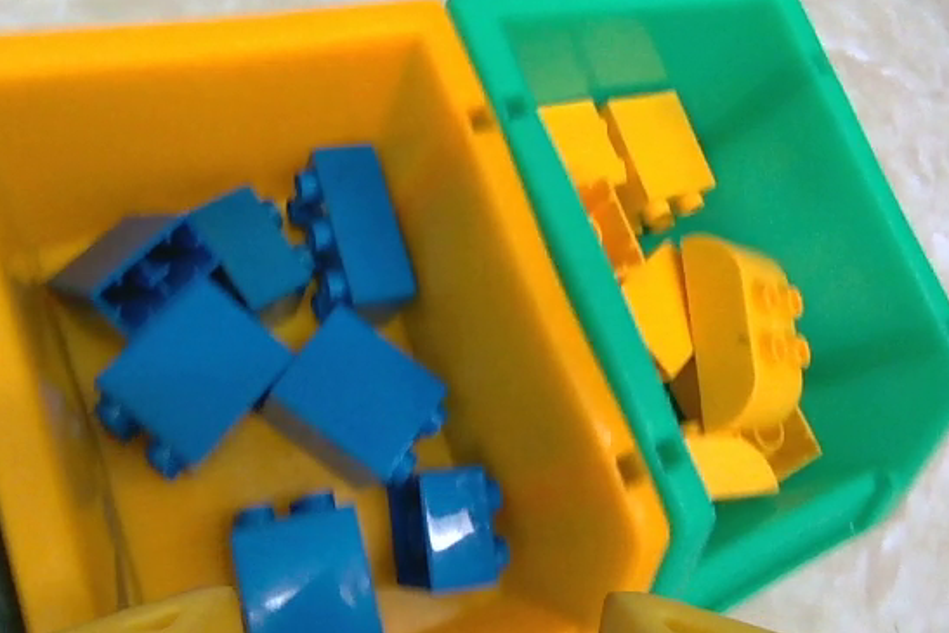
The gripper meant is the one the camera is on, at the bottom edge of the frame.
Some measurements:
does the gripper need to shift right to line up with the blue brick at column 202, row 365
no
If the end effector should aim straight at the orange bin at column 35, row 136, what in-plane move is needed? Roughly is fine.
Move the gripper 8 cm to the left and 5 cm up.
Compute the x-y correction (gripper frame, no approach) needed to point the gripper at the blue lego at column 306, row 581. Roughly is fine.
To center the blue lego at column 306, row 581 on the tool axis, the gripper moves 3 cm to the left and 5 cm down.
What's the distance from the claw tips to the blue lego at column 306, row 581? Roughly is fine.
The fingertips are 8 cm from the blue lego at column 306, row 581.
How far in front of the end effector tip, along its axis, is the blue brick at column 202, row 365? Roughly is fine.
The blue brick at column 202, row 365: 8 cm.
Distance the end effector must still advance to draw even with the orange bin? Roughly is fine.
8 cm more.
